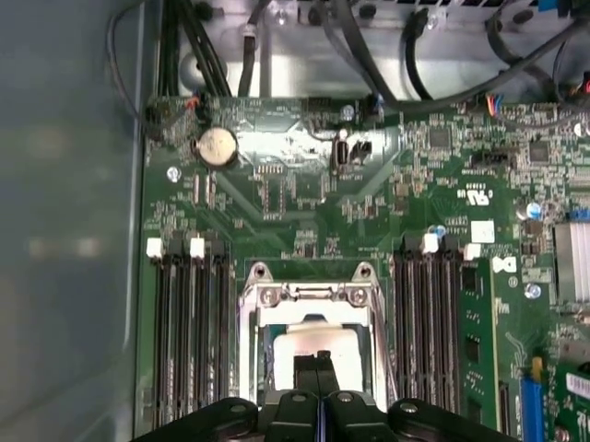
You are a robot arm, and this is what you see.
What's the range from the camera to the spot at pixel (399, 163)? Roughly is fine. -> about 0.20 m
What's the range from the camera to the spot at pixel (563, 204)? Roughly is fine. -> about 0.20 m
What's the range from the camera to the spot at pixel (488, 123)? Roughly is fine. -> about 0.21 m
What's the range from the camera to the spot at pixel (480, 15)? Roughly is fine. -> about 0.22 m
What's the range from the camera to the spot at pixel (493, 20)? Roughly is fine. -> about 0.20 m
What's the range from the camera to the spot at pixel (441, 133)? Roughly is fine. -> about 0.21 m
